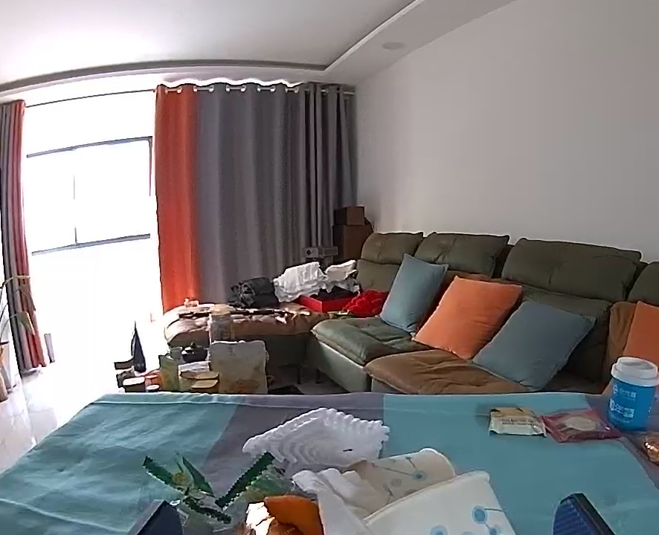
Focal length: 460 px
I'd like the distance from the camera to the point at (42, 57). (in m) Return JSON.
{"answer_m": 3.050}
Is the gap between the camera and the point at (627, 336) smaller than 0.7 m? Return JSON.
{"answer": false}
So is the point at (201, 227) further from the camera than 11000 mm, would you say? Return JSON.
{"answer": false}
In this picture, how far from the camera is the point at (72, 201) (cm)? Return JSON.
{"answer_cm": 429.6}
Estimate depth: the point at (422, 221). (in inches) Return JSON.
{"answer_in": 151.4}
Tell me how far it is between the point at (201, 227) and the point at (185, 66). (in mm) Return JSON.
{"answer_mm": 1699}
